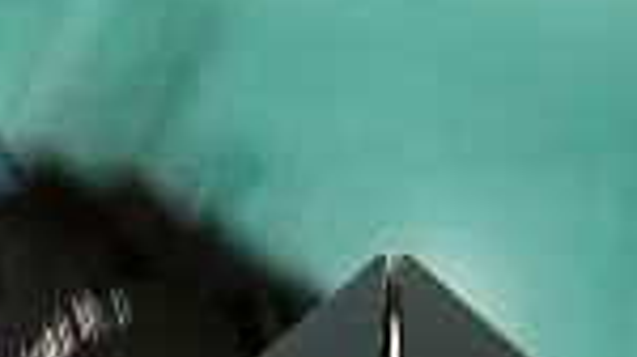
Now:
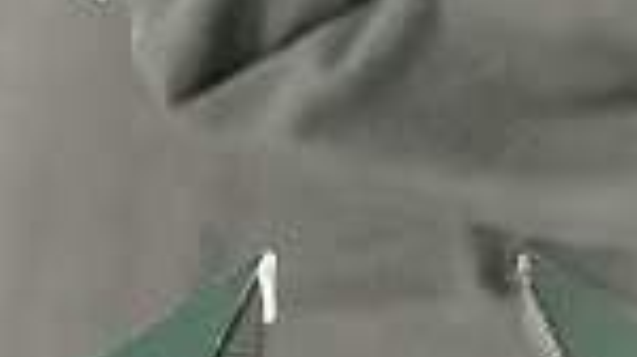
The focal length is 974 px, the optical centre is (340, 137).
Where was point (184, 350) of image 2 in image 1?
on the gripper
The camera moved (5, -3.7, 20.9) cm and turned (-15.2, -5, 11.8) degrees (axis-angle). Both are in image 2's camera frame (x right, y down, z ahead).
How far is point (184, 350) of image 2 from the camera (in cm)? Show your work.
Same point in image 1: it moves with the camera, so can't triangulate
Depth ≈ 12.7 cm
